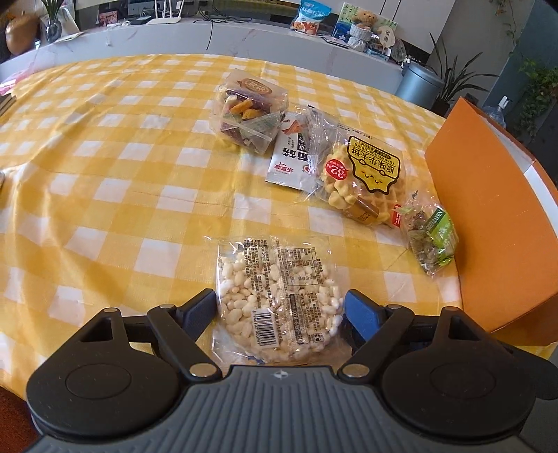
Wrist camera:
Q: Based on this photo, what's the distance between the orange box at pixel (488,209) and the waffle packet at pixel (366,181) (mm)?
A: About 130 mm apart.
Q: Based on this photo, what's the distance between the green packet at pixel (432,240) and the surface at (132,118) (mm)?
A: About 336 mm apart.
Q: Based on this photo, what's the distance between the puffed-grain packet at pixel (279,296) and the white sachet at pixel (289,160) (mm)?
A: About 143 mm apart.
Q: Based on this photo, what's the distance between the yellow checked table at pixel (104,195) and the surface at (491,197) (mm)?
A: About 350 mm apart.
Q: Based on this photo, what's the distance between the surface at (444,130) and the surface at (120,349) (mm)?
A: About 402 mm apart.
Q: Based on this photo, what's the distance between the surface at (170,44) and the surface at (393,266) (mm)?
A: About 1539 mm apart.
